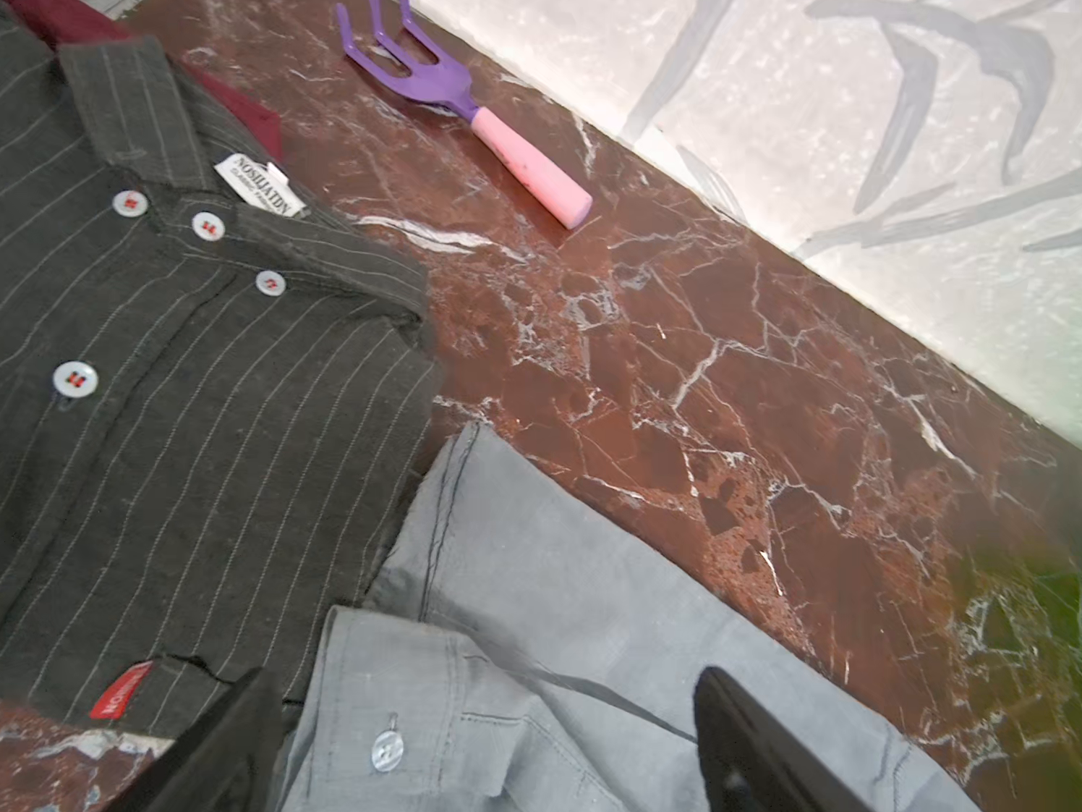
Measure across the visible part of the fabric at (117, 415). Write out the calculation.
Real span ~ 24.0 cm
Edge pixels: (117, 42), (117, 676)
Span in pixels = 676 - 42 = 634 px
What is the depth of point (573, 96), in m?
0.437
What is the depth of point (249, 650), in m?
0.166
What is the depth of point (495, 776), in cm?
20.1
